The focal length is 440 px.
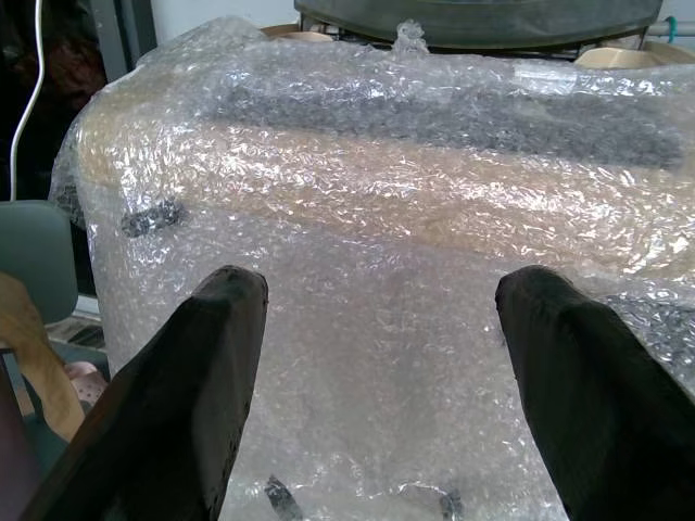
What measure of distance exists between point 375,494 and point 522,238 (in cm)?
22.3

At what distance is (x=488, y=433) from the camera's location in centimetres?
29.5

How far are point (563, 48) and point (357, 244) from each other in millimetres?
209

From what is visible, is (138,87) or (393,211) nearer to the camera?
(393,211)

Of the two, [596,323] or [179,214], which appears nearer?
[596,323]

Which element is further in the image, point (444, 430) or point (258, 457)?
point (258, 457)

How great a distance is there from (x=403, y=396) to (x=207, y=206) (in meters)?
0.19

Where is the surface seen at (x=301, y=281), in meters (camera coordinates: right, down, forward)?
(-0.031, 0.019, 0.295)

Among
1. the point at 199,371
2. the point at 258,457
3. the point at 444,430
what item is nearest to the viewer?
the point at 199,371

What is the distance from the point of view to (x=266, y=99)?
0.927ft

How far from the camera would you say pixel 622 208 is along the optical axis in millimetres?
227

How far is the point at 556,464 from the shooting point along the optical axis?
2.99 inches

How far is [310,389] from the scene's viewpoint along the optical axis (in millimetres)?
321

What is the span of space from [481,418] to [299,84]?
0.815 feet

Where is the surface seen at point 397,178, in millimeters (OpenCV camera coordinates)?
(29, -43, 254)

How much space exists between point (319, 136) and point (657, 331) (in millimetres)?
221

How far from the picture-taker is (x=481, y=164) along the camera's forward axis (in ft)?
0.79

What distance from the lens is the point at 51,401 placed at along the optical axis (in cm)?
60.8

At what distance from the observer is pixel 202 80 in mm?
302

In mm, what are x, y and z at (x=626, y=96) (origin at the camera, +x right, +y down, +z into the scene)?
(155, -88, 245)

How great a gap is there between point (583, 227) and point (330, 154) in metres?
0.15

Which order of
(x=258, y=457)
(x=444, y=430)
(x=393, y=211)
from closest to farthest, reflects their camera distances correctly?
(x=393, y=211) → (x=444, y=430) → (x=258, y=457)

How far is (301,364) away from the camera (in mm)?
316
